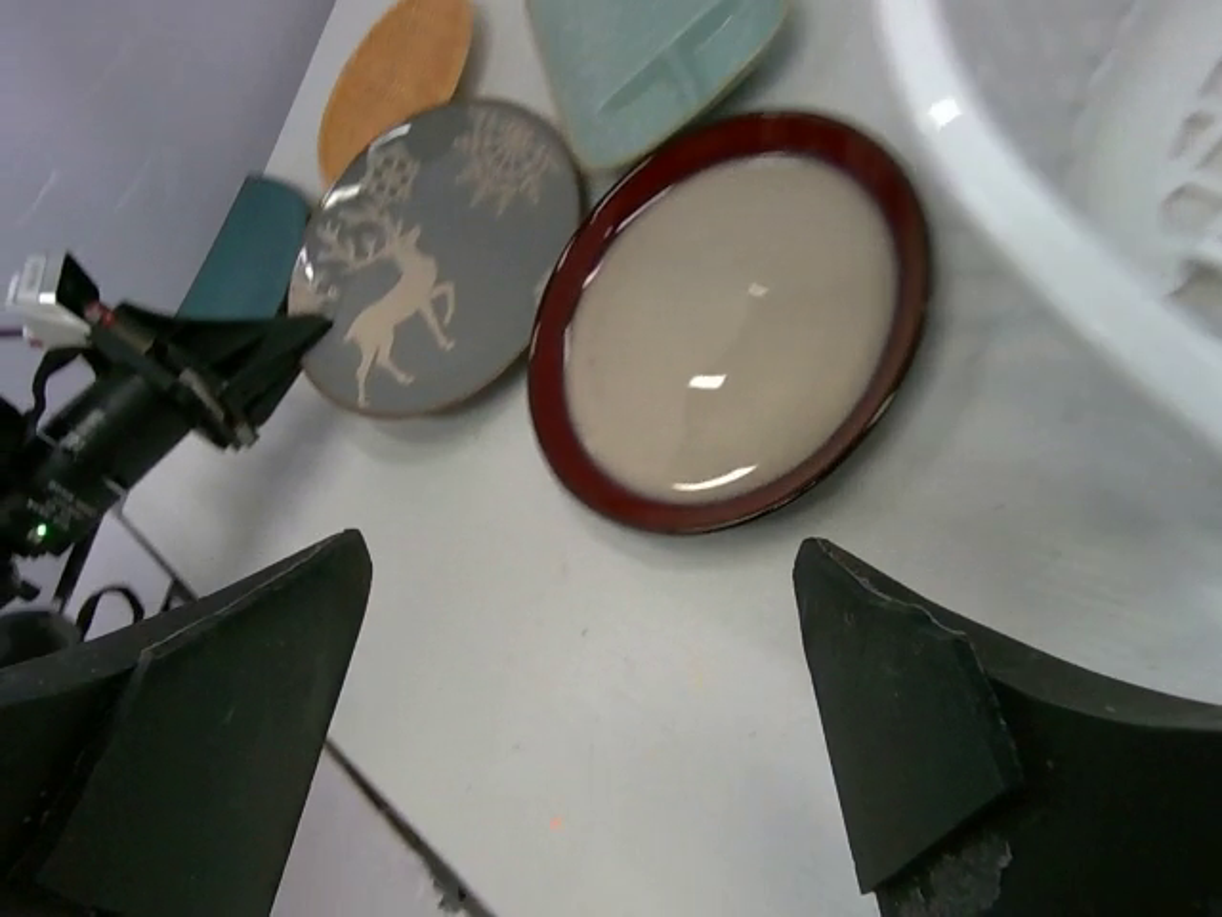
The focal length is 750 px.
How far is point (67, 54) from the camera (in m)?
0.634
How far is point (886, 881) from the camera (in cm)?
10.1
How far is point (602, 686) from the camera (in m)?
0.339
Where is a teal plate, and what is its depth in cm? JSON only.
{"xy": [634, 67], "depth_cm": 42.6}
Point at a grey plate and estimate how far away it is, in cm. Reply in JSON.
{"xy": [434, 239], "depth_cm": 47.5}
